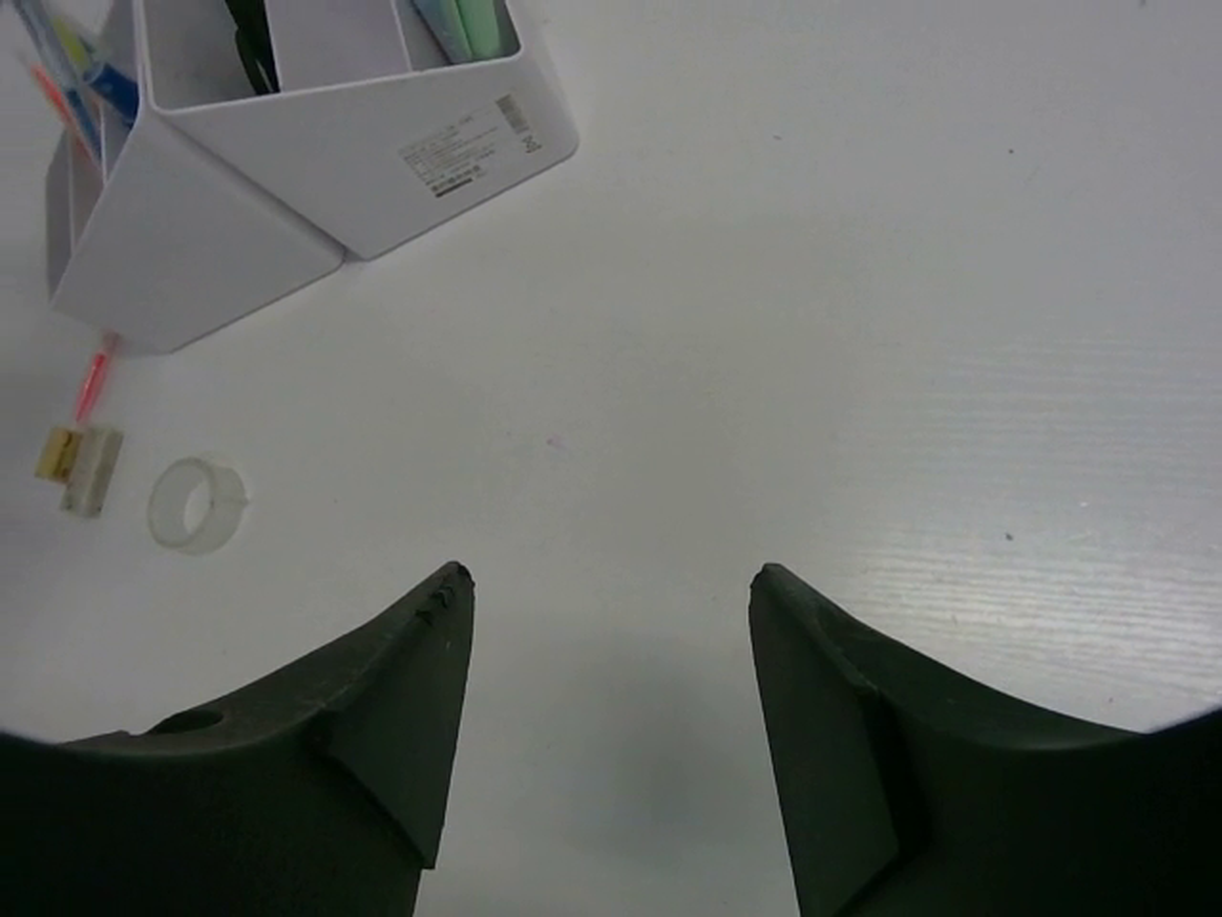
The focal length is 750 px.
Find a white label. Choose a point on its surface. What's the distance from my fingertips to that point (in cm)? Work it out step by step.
Where the fingertips would meet: pixel (610, 582), depth ~ 14.9 cm
White label: pixel (489, 142), depth ~ 37.1 cm
Forward = object depth - fingertip depth = 37.1 - 14.9 = 22.2 cm
Right of the fingertips ~ -6.3 cm
Down from the fingertips ~ -18.3 cm
Total distance = sqrt(forward**2 + right**2 + down**2) = sqrt(22.2**2 + (-6.3)**2 + (-18.3)**2) = 29.5 cm
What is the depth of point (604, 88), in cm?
40.2
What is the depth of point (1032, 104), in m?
0.325
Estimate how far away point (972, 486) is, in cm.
29.6
